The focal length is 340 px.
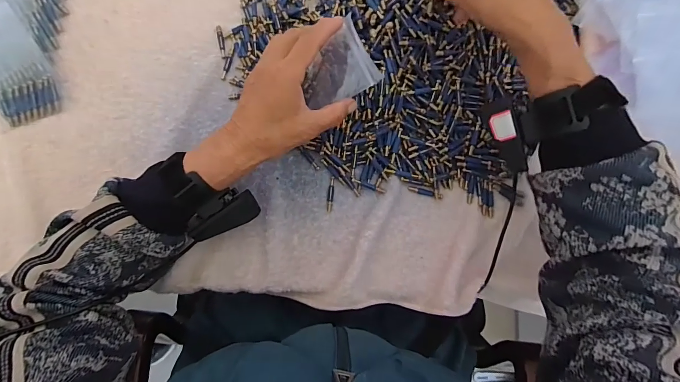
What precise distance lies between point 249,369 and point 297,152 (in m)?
0.226

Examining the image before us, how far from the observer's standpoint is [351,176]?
38.1 cm

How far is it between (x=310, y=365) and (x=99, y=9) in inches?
17.92

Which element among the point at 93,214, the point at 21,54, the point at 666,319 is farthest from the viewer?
the point at 21,54

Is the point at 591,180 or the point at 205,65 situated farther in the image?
the point at 205,65

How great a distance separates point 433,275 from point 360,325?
13.2 cm

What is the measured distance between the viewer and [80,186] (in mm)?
366

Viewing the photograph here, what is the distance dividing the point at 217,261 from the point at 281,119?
18.4cm

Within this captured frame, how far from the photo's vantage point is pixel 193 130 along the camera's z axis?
1.244ft

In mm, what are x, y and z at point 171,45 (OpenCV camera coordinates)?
(-198, -170, 391)

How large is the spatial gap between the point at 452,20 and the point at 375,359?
36.4 cm

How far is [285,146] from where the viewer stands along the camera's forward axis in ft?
1.002

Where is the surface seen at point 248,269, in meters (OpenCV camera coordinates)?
(-0.102, 0.087, 0.370)

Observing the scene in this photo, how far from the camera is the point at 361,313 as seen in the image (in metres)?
0.450

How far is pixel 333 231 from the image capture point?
382 millimetres

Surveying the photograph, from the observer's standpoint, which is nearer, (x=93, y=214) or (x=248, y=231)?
(x=93, y=214)

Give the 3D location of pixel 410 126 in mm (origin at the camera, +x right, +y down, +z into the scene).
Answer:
(81, -73, 389)

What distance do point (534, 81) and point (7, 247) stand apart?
1.767ft

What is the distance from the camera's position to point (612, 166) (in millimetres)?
253

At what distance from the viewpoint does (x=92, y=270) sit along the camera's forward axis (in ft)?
0.917

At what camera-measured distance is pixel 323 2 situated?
395 millimetres

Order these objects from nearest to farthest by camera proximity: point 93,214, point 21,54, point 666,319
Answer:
point 666,319 < point 93,214 < point 21,54

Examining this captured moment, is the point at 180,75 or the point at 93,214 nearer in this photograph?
the point at 93,214
